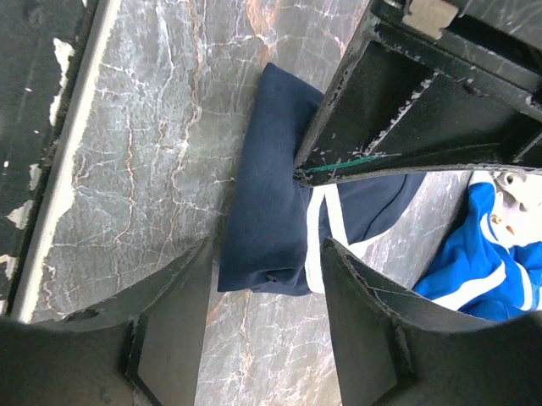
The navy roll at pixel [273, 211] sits sixteen centimetres from the camera.
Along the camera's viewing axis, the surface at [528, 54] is nine centimetres out.
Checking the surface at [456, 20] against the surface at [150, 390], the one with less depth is the surface at [150, 390].
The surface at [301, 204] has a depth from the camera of seventeen centimetres.
